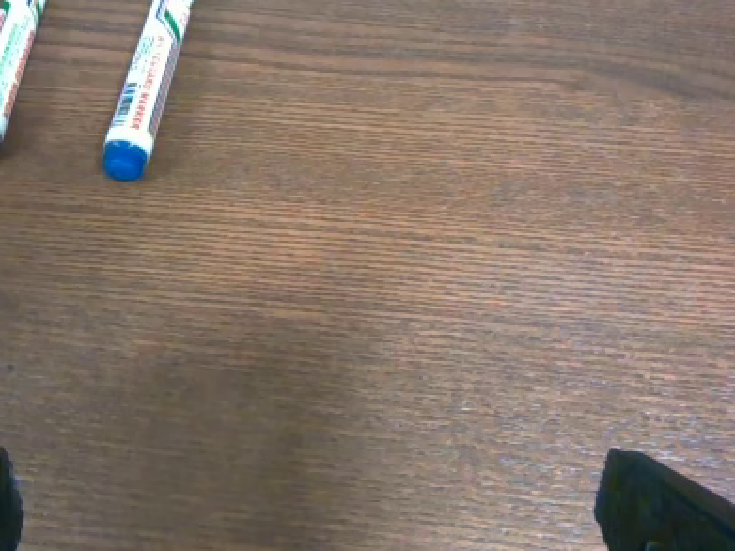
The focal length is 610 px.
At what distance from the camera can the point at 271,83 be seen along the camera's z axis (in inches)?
9.21

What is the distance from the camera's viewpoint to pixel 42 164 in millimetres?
210

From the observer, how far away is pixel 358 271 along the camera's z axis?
0.20m

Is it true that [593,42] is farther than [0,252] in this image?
Yes

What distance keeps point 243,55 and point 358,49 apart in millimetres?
46

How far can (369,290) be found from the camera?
0.20 m

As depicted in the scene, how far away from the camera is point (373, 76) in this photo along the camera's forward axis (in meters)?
0.24

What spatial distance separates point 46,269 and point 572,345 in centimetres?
17.1

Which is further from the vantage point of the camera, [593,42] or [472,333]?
[593,42]

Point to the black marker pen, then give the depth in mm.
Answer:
[2,49], 214 mm

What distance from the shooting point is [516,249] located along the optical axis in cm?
21.0

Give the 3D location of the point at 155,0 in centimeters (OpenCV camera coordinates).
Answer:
(-8.4, -10.9, 23.1)

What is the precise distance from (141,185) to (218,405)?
0.09 meters

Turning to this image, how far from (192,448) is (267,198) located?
0.285 feet

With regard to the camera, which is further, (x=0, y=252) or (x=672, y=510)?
(x=0, y=252)

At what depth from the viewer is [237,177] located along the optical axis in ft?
0.70

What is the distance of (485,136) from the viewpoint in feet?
0.76

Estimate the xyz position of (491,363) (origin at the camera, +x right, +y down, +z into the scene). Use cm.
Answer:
(3.8, 2.7, 19.2)
